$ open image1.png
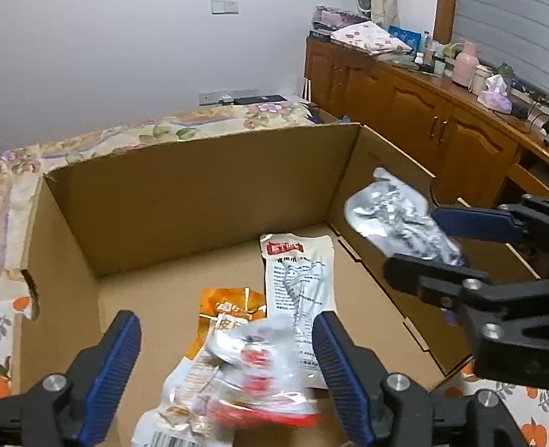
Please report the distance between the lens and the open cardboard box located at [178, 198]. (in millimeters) around 283 millimeters
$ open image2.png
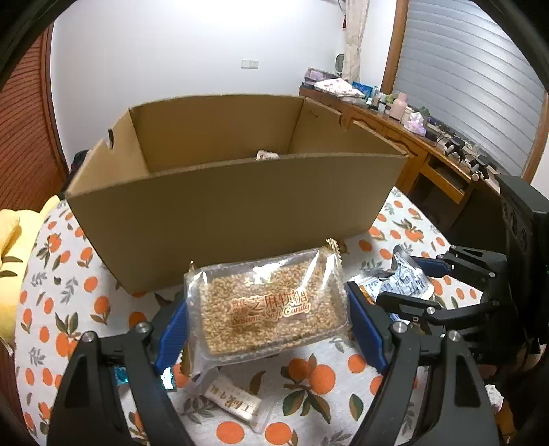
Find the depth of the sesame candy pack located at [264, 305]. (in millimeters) around 99 millimeters
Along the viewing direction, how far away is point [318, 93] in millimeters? around 1698 millimeters
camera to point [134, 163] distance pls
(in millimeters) around 235 millimeters
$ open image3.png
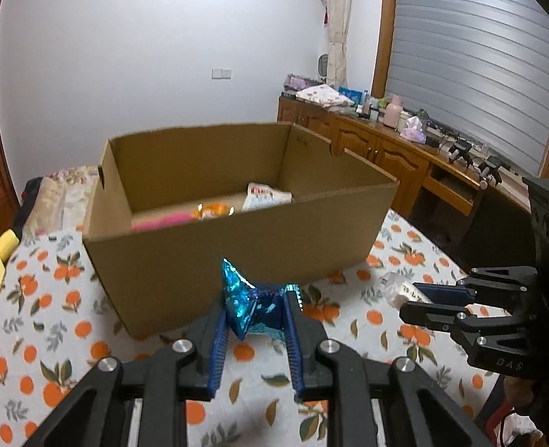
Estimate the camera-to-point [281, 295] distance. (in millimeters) around 116 millimeters
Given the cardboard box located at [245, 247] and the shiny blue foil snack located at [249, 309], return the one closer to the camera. the shiny blue foil snack
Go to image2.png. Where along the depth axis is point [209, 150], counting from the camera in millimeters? around 335 millimeters
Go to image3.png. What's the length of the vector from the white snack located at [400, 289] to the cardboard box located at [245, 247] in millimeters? around 125 millimeters
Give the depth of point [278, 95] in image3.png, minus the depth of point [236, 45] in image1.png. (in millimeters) 345 millimeters
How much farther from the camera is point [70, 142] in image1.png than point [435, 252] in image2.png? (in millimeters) 789 millimeters
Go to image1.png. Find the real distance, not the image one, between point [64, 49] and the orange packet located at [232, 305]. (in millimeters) around 1849 millimeters
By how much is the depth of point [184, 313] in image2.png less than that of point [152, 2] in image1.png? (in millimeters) 1354 millimeters
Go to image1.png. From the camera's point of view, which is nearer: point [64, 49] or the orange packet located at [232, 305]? the orange packet located at [232, 305]
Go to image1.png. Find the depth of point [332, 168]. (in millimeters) around 346 millimeters
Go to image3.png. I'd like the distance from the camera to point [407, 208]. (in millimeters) around 1350 millimeters
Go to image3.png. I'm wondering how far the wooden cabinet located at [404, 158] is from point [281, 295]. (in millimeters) around 1463 millimeters
